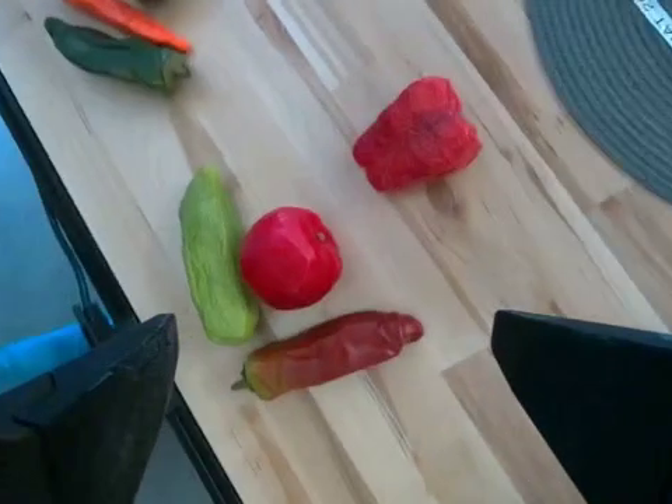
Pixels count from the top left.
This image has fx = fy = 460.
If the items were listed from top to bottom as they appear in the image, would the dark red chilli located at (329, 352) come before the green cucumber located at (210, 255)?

No

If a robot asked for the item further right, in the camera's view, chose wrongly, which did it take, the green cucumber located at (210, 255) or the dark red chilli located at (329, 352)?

The green cucumber

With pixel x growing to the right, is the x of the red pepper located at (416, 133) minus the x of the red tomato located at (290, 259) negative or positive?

Positive

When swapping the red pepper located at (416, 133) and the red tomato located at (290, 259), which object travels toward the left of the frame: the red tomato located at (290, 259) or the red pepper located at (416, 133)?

The red pepper

